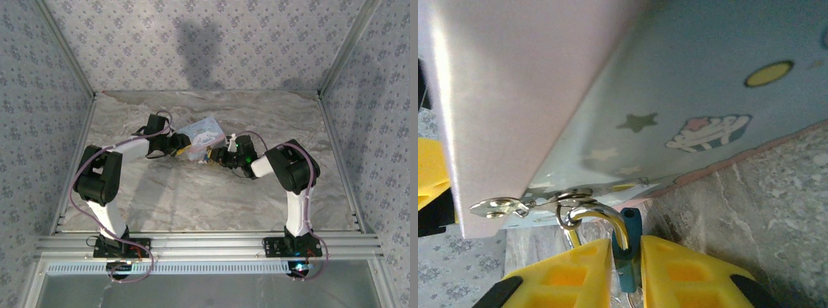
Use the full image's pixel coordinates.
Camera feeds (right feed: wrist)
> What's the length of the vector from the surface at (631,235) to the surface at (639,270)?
2.1 centimeters.
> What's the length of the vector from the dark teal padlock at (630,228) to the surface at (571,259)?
2.7 centimeters.
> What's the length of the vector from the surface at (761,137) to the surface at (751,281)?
3.5 centimeters.
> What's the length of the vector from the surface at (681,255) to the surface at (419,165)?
12.8 centimeters.
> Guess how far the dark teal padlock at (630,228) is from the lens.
9.3 centimeters.
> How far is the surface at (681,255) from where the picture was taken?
7.4 centimeters.
